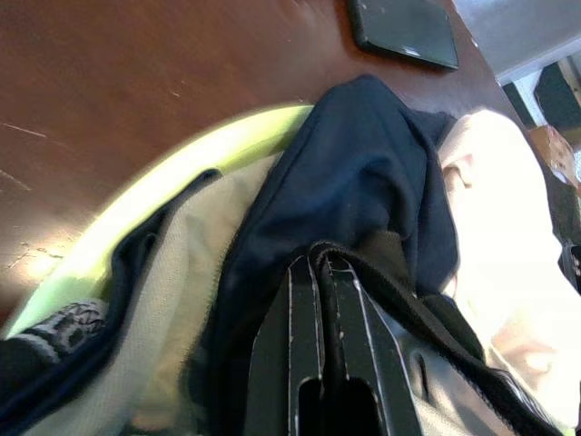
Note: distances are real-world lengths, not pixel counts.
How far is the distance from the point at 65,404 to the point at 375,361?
6.8 cm

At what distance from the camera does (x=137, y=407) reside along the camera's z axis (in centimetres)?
8.5

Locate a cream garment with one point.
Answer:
[498, 227]

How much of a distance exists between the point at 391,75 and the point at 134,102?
0.778 ft

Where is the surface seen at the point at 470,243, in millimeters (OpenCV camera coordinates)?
(80, 11, 164)

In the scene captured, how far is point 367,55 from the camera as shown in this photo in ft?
1.028

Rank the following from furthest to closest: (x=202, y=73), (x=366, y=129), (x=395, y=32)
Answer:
(x=395, y=32) → (x=202, y=73) → (x=366, y=129)

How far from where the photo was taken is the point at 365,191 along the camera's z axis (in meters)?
0.138

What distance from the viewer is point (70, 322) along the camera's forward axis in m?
0.090

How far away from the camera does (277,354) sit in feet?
0.227

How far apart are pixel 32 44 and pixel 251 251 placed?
144 millimetres

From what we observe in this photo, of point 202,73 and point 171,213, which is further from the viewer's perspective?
point 202,73

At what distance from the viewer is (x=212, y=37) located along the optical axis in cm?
21.9

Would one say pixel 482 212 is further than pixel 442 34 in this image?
No

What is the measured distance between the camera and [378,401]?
61 mm

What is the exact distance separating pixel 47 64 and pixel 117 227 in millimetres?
101

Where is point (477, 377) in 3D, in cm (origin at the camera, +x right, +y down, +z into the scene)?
(5.0, 4.3, 9.8)

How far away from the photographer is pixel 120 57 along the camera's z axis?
182 millimetres
